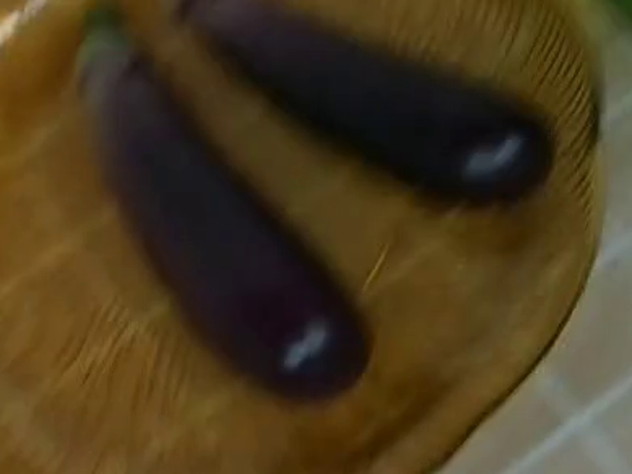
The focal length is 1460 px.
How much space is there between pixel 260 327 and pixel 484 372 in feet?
0.224

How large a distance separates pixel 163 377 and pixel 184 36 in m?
0.115

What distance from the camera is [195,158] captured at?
47.0cm

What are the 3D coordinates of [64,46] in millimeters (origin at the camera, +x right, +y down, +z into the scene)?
(-83, -63, 516)

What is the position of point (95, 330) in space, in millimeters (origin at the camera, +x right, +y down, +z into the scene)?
(-72, 31, 497)

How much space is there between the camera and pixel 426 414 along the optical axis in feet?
1.459

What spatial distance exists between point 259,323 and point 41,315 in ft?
0.318

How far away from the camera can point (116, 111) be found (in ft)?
1.603

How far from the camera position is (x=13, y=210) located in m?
0.516

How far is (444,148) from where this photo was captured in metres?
0.439

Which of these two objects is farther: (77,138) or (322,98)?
(77,138)

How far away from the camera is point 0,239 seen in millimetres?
512

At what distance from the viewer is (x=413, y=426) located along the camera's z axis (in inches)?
17.48

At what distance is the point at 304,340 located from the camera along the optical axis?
17.12 inches

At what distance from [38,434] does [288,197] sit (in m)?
0.110

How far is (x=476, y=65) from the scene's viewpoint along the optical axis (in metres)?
0.480

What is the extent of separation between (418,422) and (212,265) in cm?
7.8

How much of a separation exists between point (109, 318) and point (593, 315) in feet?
0.526

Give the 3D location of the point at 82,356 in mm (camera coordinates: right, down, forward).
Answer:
(-76, 40, 495)
